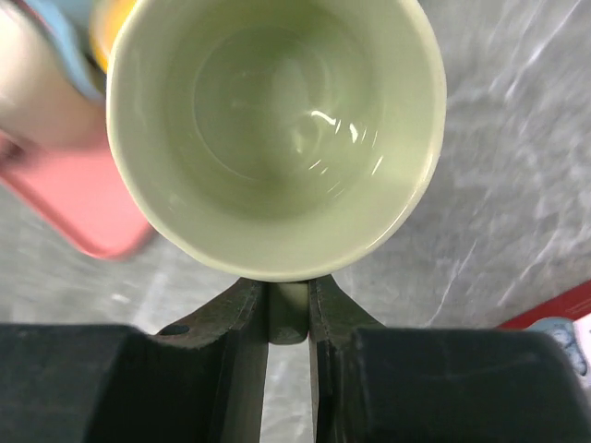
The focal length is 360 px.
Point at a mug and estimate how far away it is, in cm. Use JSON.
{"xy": [275, 126], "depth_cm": 15.6}
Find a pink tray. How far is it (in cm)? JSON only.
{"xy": [77, 189], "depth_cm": 31.5}
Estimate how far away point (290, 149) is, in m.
0.16
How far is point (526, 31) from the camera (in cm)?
31.6
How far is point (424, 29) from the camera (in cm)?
8.9
